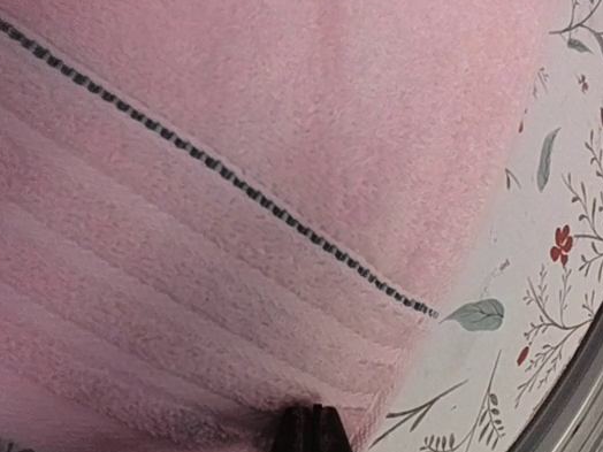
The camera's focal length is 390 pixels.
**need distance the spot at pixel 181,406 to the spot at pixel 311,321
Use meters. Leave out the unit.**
0.04

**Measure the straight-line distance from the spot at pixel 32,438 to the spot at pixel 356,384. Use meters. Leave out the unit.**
0.09

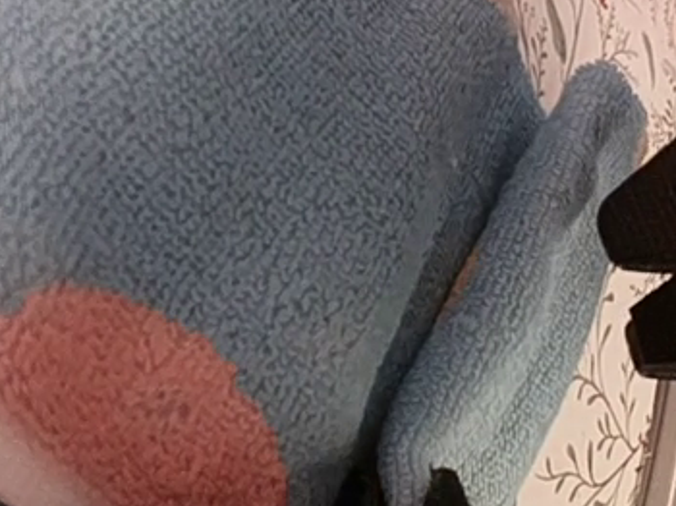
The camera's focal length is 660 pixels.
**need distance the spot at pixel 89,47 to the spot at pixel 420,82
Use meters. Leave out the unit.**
0.05

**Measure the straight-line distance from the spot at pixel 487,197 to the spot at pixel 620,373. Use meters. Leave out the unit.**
0.12

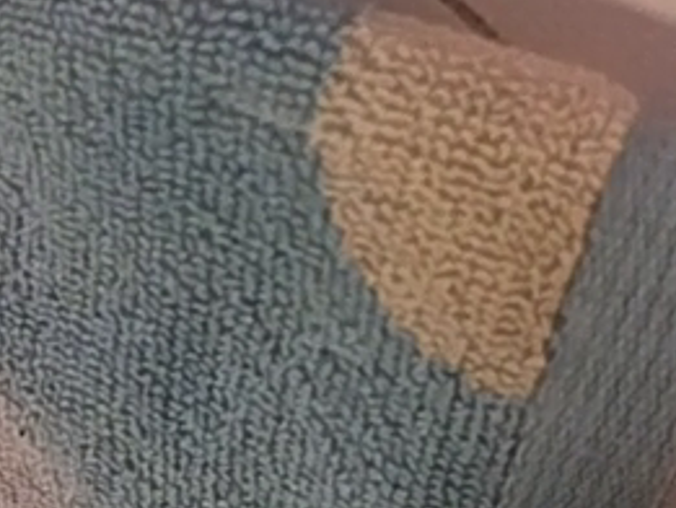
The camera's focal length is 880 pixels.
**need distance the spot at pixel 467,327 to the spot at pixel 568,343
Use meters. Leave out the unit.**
0.01

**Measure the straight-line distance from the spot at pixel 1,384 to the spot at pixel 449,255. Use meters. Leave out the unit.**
0.06

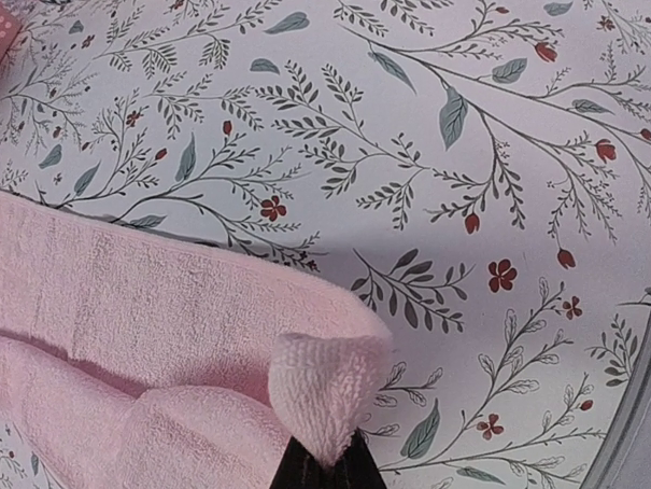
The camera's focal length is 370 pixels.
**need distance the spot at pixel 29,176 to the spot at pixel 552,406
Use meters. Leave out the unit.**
0.43

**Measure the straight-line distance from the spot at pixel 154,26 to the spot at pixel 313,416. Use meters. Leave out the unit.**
0.31

